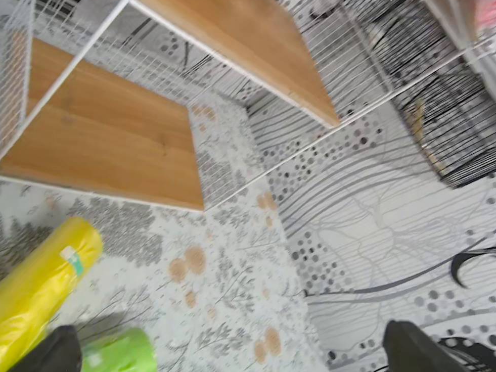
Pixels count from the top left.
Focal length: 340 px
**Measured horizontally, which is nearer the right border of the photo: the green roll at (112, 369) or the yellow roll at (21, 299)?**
the green roll

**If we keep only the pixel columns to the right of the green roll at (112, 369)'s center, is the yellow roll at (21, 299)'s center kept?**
no

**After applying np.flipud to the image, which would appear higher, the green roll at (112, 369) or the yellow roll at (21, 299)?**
the green roll

